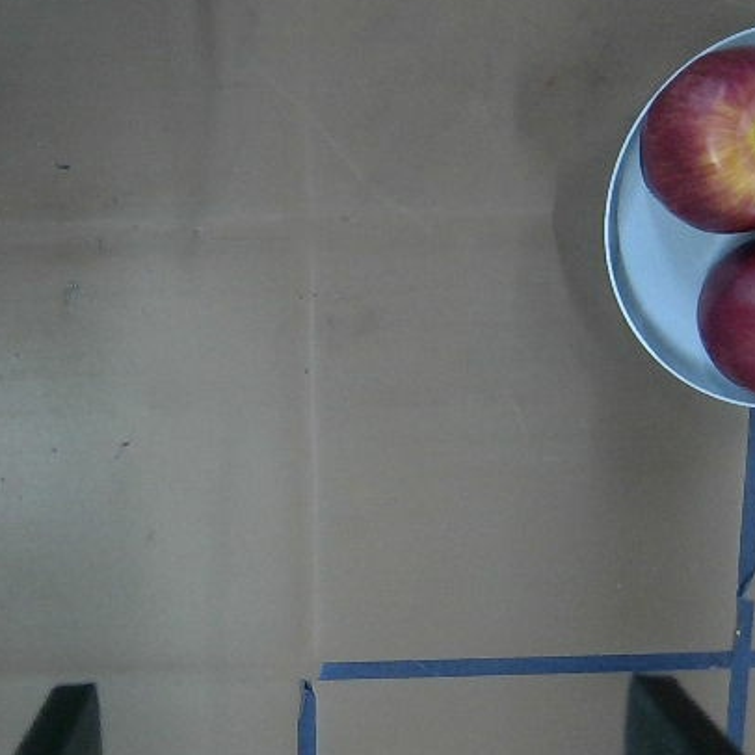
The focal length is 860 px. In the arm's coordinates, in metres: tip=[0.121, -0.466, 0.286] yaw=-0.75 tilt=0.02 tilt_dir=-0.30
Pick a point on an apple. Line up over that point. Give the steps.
Apple: at (742, 136)
Spot straight below the gripper: (313, 450)
Offset right in the image ≈ 0.178 m
Offset up in the image ≈ 0.139 m
Image right, in the arm's axes = (cos(yaw), sin(yaw)) = (cos(-0.75), sin(-0.75)) = (0.732, -0.682)
Image up, in the arm's axes = (-sin(yaw), cos(yaw)) = (0.682, 0.732)
Move = offset right × image right + offset up × image up = 0.178 × (0.732, -0.682) + 0.139 × (0.682, 0.732) = (0.225, -0.020) m
Target = tip + move = (0.121, -0.466) + (0.225, -0.020) = (0.346, -0.486) m
Distance to move = √(0.225² + (-0.020)²) = 0.226 m
Lined up to begin with (within 0.02 m)? 0.226 ≥ 0.02, so no
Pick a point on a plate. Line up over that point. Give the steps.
Plate: at (659, 259)
Spot straight below the gripper: (313, 450)
Offset right in the image ≈ 0.172 m
Offset up in the image ≈ 0.092 m
Image right, in the arm's axes = (cos(yaw), sin(yaw)) = (cos(-0.75), sin(-0.75)) = (0.732, -0.682)
Image up, in the arm's axes = (-sin(yaw), cos(yaw)) = (0.682, 0.732)
Move = offset right × image right + offset up × image up = 0.172 × (0.732, -0.682) + 0.092 × (0.682, 0.732) = (0.189, -0.050) m
Target = tip + move = (0.121, -0.466) + (0.189, -0.050) = (0.310, -0.516) m
Distance to move = √(0.189² + (-0.050)²) = 0.196 m
Lined up to begin with (within 0.02 m)? 0.196 ≥ 0.02, so no
